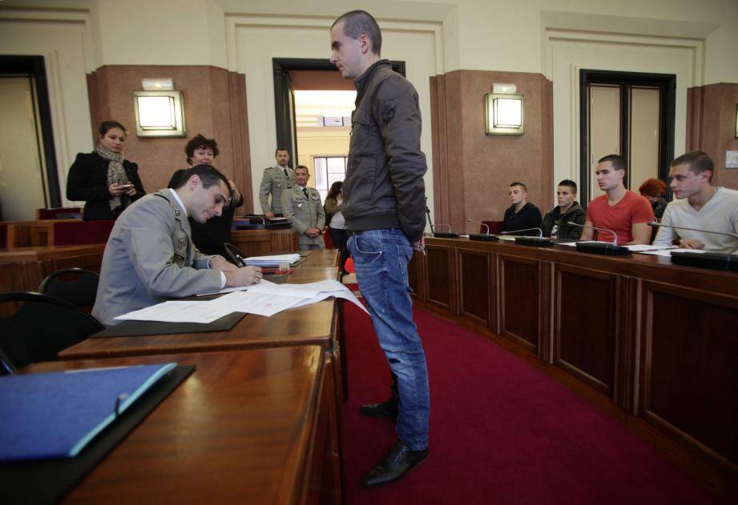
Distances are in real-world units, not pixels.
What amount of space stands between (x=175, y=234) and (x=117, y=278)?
25 centimetres

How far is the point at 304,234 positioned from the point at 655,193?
13.8 feet

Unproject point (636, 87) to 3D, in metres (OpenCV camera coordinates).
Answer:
(4.00, -2.47, 5.97)

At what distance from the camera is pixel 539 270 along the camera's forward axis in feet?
7.45

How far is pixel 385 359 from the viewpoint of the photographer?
2.61 meters

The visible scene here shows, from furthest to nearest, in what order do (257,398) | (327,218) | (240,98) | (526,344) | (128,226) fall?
(327,218)
(240,98)
(526,344)
(128,226)
(257,398)

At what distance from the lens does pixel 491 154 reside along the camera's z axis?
5.05m

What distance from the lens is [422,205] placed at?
138 cm

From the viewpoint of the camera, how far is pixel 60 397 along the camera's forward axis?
46 cm

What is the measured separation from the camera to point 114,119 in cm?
425

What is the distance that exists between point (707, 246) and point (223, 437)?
2.81m

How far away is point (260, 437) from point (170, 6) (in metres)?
5.10

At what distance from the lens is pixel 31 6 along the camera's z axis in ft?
14.1

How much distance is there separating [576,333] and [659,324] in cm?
51

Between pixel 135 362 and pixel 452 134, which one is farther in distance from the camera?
pixel 452 134

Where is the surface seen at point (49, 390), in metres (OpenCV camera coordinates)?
(-0.38, 0.16, 0.47)

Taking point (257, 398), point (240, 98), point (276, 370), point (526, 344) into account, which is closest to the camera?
point (257, 398)

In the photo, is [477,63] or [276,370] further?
[477,63]

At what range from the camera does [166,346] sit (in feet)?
2.51

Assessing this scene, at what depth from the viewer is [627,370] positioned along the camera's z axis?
1712 mm

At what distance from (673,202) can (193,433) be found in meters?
2.98

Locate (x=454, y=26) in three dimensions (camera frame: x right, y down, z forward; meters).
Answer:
(1.05, -2.77, 4.89)
